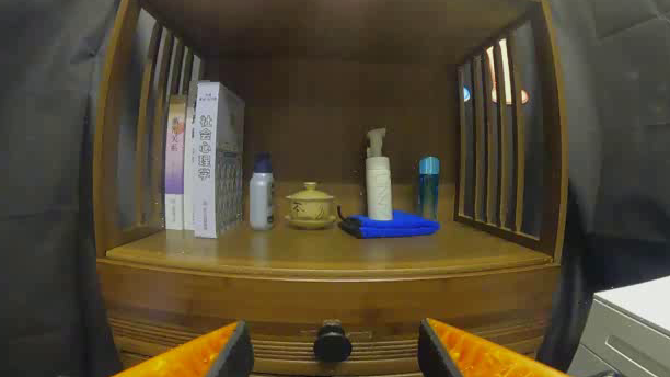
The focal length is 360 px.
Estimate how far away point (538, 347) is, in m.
0.35
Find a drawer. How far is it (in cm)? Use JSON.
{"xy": [613, 342], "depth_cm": 38.2}
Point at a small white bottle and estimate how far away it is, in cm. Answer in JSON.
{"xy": [263, 180], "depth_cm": 55.3}
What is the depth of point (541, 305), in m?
0.35
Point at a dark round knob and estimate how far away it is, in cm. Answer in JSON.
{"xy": [331, 339], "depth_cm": 29.5}
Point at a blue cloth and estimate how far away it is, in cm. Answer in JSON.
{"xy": [408, 224], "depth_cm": 54.1}
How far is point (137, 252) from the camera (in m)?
0.36
